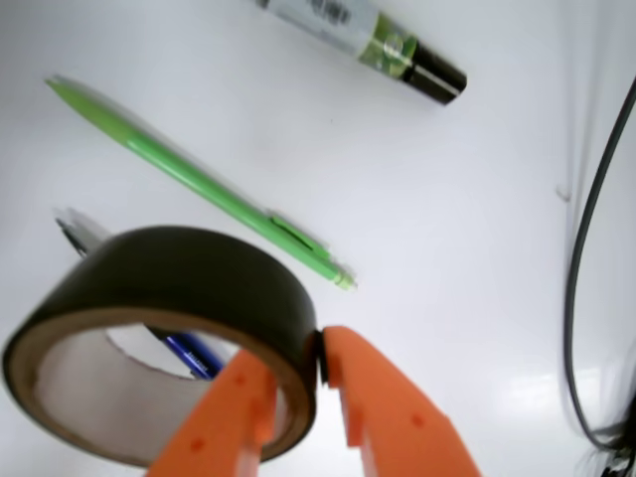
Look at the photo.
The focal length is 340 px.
Q: distance from the surface at (83, 173) to the surface at (356, 279), in centimeters?
A: 12.6
Q: So how far away from us is the surface at (584, 68) in this picture, in centimeters?
A: 21.8
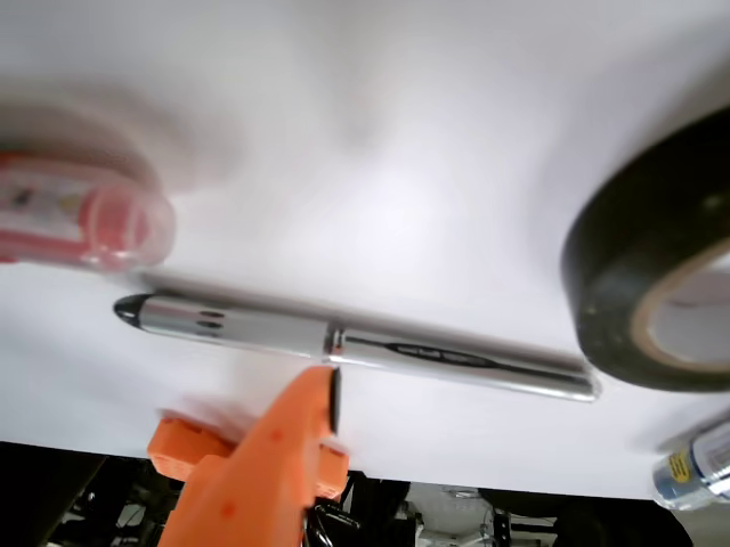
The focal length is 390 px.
Q: distance from the surface at (128, 386) to the surface at (48, 393), in centimeters?
A: 6.3
Q: So how far away from us is the surface at (614, 174) in this picture, in centimeters?
A: 6.8
